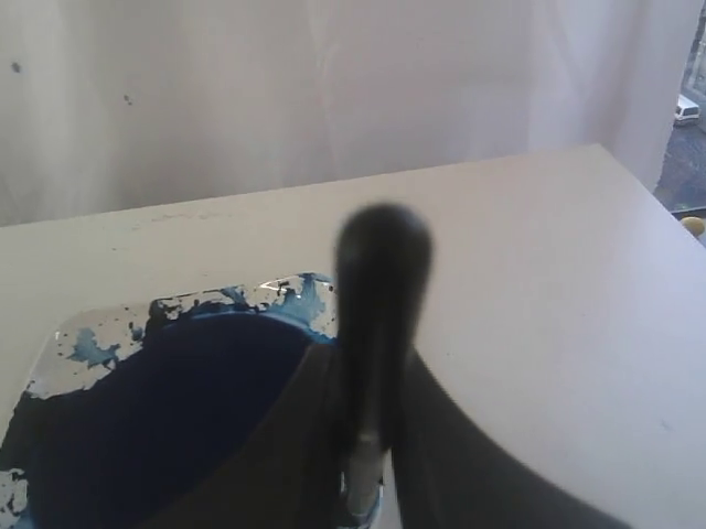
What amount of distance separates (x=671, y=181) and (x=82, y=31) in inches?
70.73

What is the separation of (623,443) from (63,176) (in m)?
0.648

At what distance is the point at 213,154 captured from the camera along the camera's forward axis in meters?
0.667

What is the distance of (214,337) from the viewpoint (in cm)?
42.7

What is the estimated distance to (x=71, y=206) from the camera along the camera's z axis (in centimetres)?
69.2

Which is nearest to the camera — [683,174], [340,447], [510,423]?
[340,447]

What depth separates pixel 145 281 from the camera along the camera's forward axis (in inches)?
19.95

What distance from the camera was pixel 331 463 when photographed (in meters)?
0.095

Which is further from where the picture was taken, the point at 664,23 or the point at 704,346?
the point at 664,23

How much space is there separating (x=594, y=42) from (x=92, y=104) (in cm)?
56.8

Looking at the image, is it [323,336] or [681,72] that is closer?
[323,336]

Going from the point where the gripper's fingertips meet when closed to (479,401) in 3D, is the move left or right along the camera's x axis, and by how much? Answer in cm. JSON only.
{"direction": "right", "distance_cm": 8.5}

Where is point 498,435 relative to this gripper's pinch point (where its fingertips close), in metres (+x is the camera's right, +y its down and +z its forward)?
(0.092, 0.091, 0.228)

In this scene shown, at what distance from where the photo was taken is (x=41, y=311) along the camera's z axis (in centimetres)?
48.9

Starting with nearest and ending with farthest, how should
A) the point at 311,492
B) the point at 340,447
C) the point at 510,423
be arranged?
the point at 311,492 < the point at 340,447 < the point at 510,423

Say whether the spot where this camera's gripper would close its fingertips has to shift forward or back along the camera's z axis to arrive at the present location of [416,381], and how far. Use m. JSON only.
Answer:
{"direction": "back", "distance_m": 0.023}

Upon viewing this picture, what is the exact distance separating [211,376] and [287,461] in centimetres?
34.2

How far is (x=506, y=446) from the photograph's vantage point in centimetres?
34.2

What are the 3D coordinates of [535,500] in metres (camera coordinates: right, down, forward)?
(0.021, 0.030, 0.062)

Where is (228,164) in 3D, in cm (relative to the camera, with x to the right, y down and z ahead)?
(-15.2, -9.5, 67.8)

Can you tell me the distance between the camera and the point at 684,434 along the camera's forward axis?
337mm

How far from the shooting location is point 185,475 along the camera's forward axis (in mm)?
338

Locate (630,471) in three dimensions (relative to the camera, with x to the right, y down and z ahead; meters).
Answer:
(0.164, 0.136, 0.323)

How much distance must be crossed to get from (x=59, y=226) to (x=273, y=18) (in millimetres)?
324

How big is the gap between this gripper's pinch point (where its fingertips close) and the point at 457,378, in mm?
284

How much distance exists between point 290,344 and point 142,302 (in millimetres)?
135

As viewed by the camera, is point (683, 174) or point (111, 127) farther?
point (683, 174)
